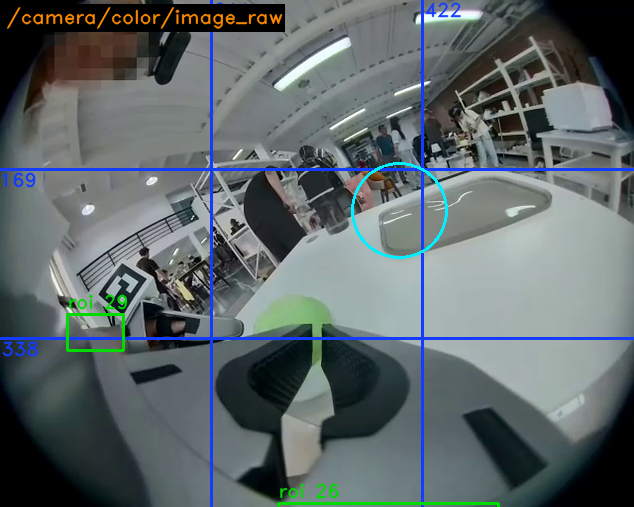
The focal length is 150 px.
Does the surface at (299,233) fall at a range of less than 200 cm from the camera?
yes
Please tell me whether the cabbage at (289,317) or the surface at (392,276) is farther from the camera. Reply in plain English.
Between the surface at (392,276) and the cabbage at (289,317), the one that lies farther from the camera is the surface at (392,276).
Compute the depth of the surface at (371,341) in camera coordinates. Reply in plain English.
The range from the camera to the surface at (371,341) is 7.7 cm.
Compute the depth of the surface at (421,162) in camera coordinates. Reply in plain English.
The camera's distance to the surface at (421,162) comes out to 338.1 cm.
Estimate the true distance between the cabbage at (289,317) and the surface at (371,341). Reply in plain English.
The segment joining the cabbage at (289,317) and the surface at (371,341) has a length of 9.4 cm.
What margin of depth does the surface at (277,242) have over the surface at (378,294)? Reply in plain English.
From the viewpoint, the surface at (277,242) is farther than the surface at (378,294) by approximately 98.2 cm.
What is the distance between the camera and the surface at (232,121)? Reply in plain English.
Looking through the camera, the surface at (232,121) is about 204.9 cm away.
